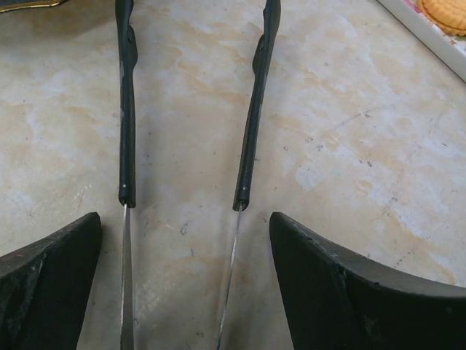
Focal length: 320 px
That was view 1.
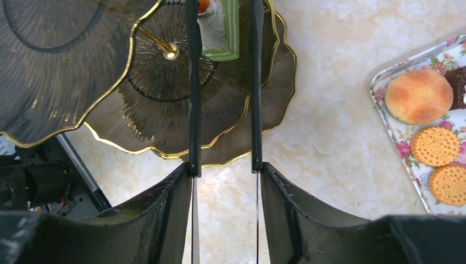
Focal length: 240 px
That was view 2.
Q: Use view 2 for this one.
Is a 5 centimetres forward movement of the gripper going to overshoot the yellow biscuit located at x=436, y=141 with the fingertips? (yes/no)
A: no
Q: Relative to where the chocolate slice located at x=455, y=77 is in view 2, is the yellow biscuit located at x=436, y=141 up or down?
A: down
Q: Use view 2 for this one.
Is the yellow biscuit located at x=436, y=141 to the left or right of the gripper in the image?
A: right
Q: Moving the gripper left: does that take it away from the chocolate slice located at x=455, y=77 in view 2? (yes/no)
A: yes
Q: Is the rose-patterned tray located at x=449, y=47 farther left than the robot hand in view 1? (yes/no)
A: no
